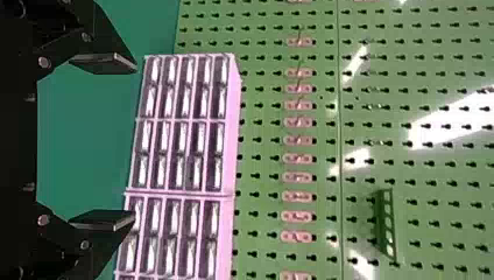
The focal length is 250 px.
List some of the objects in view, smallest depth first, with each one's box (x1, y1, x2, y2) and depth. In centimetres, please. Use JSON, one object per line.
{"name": "pink plastic clip", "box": [281, 231, 313, 243], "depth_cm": 64.0}
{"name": "pink plastic clip", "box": [281, 211, 313, 223], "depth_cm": 64.9}
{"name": "pink plastic clip", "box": [282, 190, 313, 203], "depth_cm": 65.8}
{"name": "pink plastic clip", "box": [283, 172, 312, 183], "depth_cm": 66.9}
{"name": "green pegboard panel", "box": [175, 0, 494, 280], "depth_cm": 67.6}
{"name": "pink plastic clip", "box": [283, 153, 313, 164], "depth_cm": 67.9}
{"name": "pink plastic clip", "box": [283, 135, 315, 146], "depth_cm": 68.8}
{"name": "pink plastic clip", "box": [284, 117, 313, 128], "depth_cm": 69.8}
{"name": "pink plastic clip", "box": [284, 99, 313, 111], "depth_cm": 70.5}
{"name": "pink plastic clip", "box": [285, 84, 313, 93], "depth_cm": 71.7}
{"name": "pink plastic clip", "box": [285, 68, 313, 78], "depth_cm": 72.6}
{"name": "pink plastic clip", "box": [287, 37, 315, 47], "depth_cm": 74.5}

